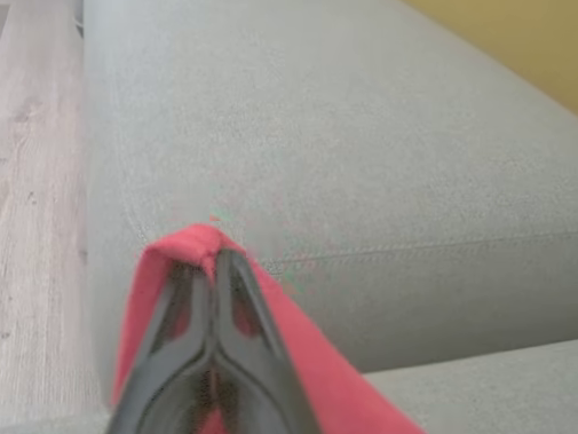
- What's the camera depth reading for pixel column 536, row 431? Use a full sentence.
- Looking through the camera, pixel column 536, row 431 is about 29.7 cm away.
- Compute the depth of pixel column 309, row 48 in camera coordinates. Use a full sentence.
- Looking through the camera, pixel column 309, row 48 is about 71.6 cm away.
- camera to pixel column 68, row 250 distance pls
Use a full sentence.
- From the viewpoint of this photo, pixel column 68, row 250 is 89.8 cm away.
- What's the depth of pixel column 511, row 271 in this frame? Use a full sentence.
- Looking through the camera, pixel column 511, row 271 is about 50.0 cm away.
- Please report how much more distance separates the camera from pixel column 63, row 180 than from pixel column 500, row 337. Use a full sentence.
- Pixel column 63, row 180 sits deeper in the scene than pixel column 500, row 337, by 54.2 cm.
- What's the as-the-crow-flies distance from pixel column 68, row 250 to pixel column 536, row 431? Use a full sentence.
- The direct distance between pixel column 68, row 250 and pixel column 536, row 431 works out to 77.9 cm.
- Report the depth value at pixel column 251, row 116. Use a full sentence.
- The estimated depth of pixel column 251, row 116 from the camera is 56.0 cm.
